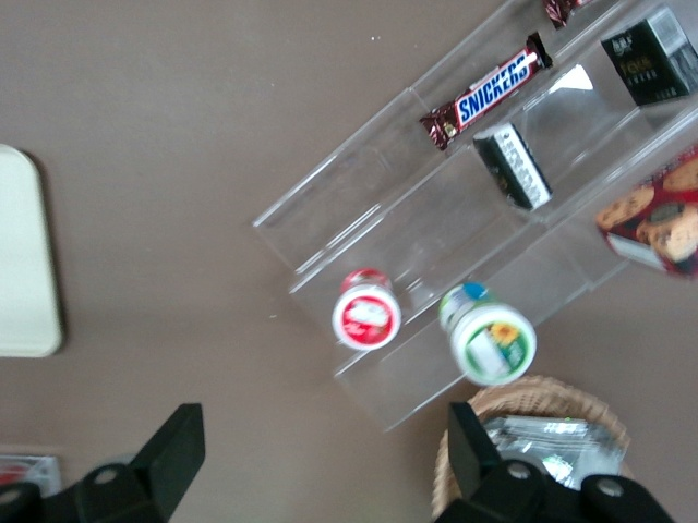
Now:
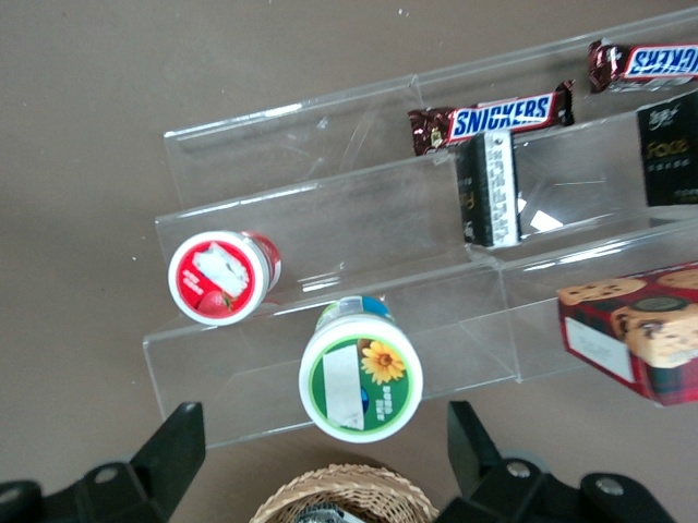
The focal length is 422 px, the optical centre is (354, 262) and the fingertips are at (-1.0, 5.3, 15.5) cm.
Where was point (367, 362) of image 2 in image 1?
[494, 338]
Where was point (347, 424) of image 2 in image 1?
[499, 375]
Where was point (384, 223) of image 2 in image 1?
[446, 218]
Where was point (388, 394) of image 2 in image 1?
[514, 349]
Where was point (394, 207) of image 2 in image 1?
[447, 203]
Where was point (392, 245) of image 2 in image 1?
[458, 229]
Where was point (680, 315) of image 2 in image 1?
[680, 221]
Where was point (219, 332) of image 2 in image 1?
[380, 348]
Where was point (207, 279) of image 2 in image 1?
[362, 323]
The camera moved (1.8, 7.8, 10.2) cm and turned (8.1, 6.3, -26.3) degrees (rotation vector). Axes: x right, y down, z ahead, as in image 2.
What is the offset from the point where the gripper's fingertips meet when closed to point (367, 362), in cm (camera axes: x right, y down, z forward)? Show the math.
Same point in image 1: (494, 338)
Lens distortion: small
Without the rotation = (494, 338) rotated by (-8.1, -6.3, 26.3) degrees = (389, 443)
Disparity in y = 443 - 362 = 81 px
Pixels from centre = 443 - 262 = 181 px
Depth = (focal length · move down - pixels from centre · move ahead) / disparity = (422 · 7.8 - 181 · 10.2) / 81 = (3291.6 - 1846.2) / 81 = 1445.4 / 81 = 17.8 cm
Right of the camera = (x - centre x) · depth / focal length = (367 - 354) · 17.8 / 422 = 0.5 cm
Down from the camera = (y - centre y) · depth / focal length = (362 - 262) · 17.8 / 422 = 4.2 cm
Offset = (right, down, depth) - fingertips = (0.5, 4.2, 17.8) - (-1.0, 5.3, 15.5) = (1.5, -1.1, 2.3) cm
Between the fingers? no
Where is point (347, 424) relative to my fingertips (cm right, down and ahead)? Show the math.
Same point in image 1: (499, 375)
Lens distortion: small
Without the rotation = (499, 375) rotated by (-8.1, -6.3, 26.3) degrees = (377, 481)
Disparity in y = 481 - 424 = 57 px
Pixels from centre = 481 - 262 = 219 px
Depth = (focal length · move down - pixels from centre · move ahead) / disparity = (422 · 7.8 - 219 · 10.2) / 57 = (3291.6 - 2233.8) / 57 = 1057.8 / 57 = 18.6 cm
Right of the camera = (x - centre x) · depth / focal length = (347 - 354) · 18.6 / 422 = -0.3 cm
Down from the camera = (y - centre y) · depth / focal length = (424 - 262) · 18.6 / 422 = 7.1 cm
Offset = (right, down, depth) - fingertips = (-0.3, 7.1, 18.6) - (-1.0, 5.3, 15.5) = (0.7, 1.8, 3.1) cm
Between the fingers? no
